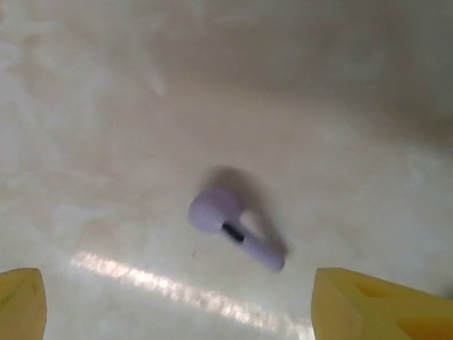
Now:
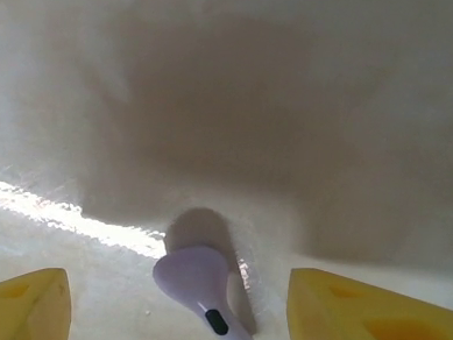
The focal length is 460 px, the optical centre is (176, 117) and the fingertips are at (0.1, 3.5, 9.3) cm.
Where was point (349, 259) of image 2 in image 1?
[341, 188]
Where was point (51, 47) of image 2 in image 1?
[115, 64]
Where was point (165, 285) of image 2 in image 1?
[196, 222]
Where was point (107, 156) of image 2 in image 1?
[154, 134]
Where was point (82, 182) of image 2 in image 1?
[139, 155]
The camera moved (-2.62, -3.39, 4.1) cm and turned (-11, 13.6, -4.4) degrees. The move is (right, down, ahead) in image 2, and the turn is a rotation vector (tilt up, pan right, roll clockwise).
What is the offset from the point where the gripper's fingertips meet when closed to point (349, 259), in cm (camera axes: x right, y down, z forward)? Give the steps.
Same point in image 1: (341, 188)
Lens distortion: small
Without the rotation = (341, 188) rotated by (11, -13.6, 4.4) degrees = (222, 105)
Parallax in y = 105 - 259 = -154 px
Pixels from centre = 105 - 117 = -12 px
Depth = (focal length * move down - pixels from centre * move ahead) / parallax = (460 * (-3.39) - (-12) * 4.1) / (-154) = (-1559.4 - (-49.2)) / (-154) = -1510.2 / (-154) = 9.8 cm
Right of the camera = (x - centre x) * depth / focal length = (349 - 176) * 9.8 / 460 = 3.7 cm
Down from the camera = (y - centre y) * depth / focal length = (259 - 117) * 9.8 / 460 = 3.0 cm
Offset = (right, down, depth) - fingertips = (3.7, 3.0, 9.8) - (0.1, 3.5, 9.3) = (3.6, -0.5, 0.5) cm
Between the fingers? maybe
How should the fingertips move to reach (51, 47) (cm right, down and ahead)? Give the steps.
Same point in image 1: (115, 64)
Lens distortion: small
Without the rotation = (115, 64) rotated by (11, -13.6, 4.4) degrees = (1, -45)
Parallax in y = -45 - 47 = -92 px
Pixels from centre = -45 - 117 = -162 px
Depth = (focal length * move down - pixels from centre * move ahead) / parallax = (460 * (-3.39) - (-162) * 4.1) / (-92) = (-1559.4 - (-664.2)) / (-92) = -895.2 / (-92) = 9.7 cm
Right of the camera = (x - centre x) * depth / focal length = (51 - 176) * 9.7 / 460 = -2.6 cm
Down from the camera = (y - centre y) * depth / focal length = (47 - 117) * 9.7 / 460 = -1.5 cm
Offset = (right, down, depth) - fingertips = (-2.6, -1.5, 9.7) - (0.1, 3.5, 9.3) = (-2.7, -5.0, 0.4) cm
Between the fingers? no
